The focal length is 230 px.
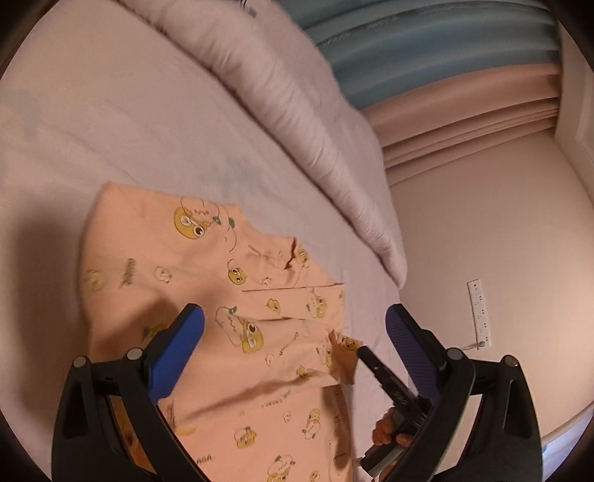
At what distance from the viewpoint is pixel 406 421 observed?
0.16 metres

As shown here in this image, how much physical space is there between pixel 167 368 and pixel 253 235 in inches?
6.33

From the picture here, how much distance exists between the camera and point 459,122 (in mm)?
796

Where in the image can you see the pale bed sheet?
[111,111]

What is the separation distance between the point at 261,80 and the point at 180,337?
241 mm

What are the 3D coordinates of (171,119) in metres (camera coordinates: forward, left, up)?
(0.155, 0.104, 0.106)

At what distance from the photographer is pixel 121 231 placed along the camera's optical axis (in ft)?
0.37

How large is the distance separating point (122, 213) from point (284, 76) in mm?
235

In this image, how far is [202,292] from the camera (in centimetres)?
15.7

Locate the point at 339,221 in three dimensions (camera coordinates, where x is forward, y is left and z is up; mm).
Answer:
(421, -84, 41)

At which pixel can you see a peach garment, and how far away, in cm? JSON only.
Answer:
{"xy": [231, 296], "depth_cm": 17.8}

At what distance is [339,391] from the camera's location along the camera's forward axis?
0.27 m

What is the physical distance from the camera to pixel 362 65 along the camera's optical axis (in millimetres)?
634

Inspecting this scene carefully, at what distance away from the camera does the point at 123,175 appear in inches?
4.68

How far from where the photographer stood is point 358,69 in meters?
0.65

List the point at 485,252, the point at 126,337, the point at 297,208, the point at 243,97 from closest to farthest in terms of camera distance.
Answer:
the point at 126,337 → the point at 243,97 → the point at 297,208 → the point at 485,252

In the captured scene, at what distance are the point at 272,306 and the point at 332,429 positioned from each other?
0.704 ft

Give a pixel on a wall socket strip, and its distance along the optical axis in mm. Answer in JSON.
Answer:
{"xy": [479, 315], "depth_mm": 863}

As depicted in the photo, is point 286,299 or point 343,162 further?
point 343,162

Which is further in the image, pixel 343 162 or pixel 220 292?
pixel 343 162
